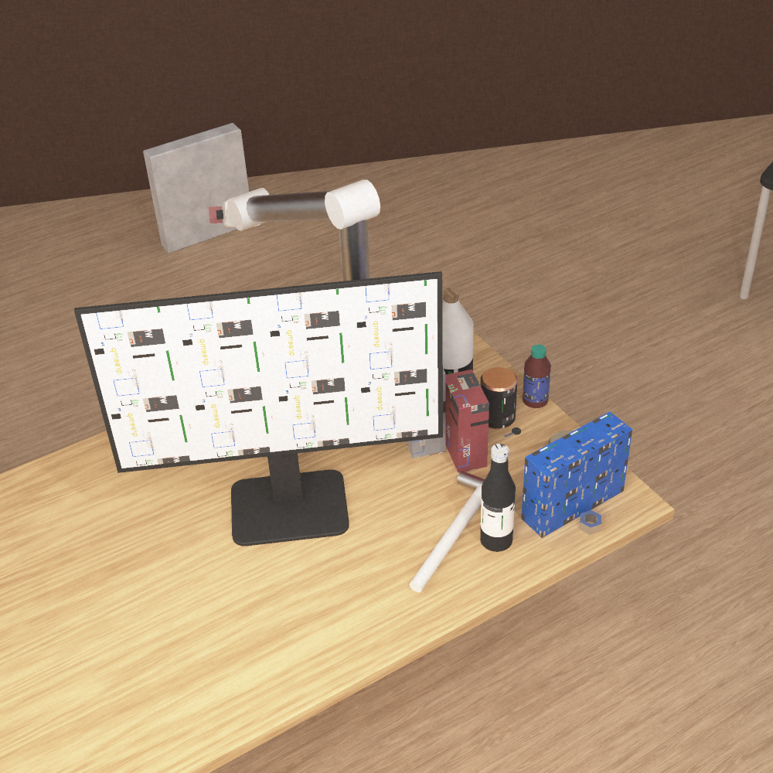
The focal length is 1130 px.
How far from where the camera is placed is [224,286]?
4000 millimetres

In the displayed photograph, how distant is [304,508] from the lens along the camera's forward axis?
2161 millimetres

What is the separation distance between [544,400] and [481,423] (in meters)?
0.254

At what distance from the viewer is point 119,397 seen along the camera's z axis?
194.2cm

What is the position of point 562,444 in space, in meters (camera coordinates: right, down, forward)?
(0.318, 0.104, 2.047)

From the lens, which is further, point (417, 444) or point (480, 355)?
point (480, 355)

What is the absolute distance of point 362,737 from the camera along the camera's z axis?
8.609 feet

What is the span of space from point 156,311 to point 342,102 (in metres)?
2.781

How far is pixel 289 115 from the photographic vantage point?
14.508 feet

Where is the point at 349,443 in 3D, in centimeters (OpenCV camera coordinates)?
(-6.7, 10.4, 207.7)

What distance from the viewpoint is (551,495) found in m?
2.033

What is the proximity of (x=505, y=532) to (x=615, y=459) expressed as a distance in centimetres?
24.9

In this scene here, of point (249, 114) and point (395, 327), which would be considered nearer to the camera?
point (395, 327)

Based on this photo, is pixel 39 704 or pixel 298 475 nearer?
pixel 39 704

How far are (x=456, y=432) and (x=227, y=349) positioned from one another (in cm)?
50.8

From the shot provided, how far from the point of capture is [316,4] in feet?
13.634

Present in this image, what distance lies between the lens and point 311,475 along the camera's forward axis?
222.7 cm
